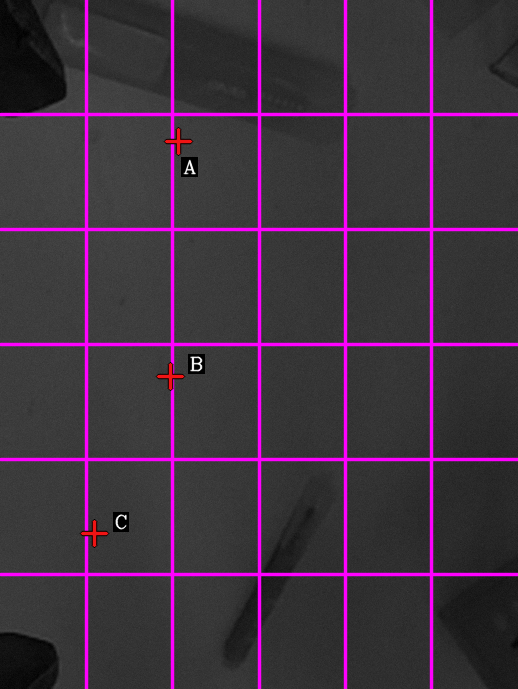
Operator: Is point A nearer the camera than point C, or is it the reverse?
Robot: The nearer one is point A.
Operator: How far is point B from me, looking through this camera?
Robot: It's 391 mm away.
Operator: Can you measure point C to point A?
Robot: Somewhere around 181 mm.
